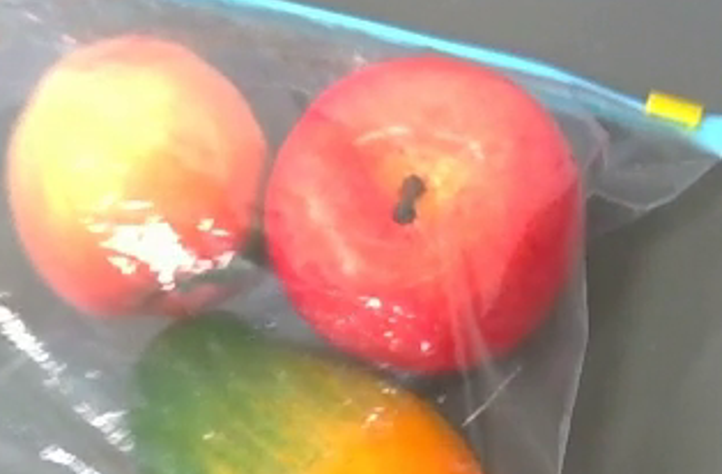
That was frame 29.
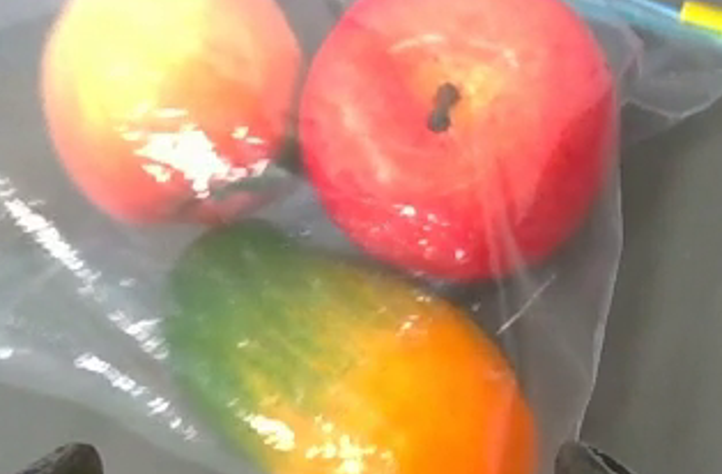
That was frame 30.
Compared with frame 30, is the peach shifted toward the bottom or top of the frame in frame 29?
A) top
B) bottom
B)
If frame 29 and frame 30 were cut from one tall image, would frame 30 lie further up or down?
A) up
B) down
B)
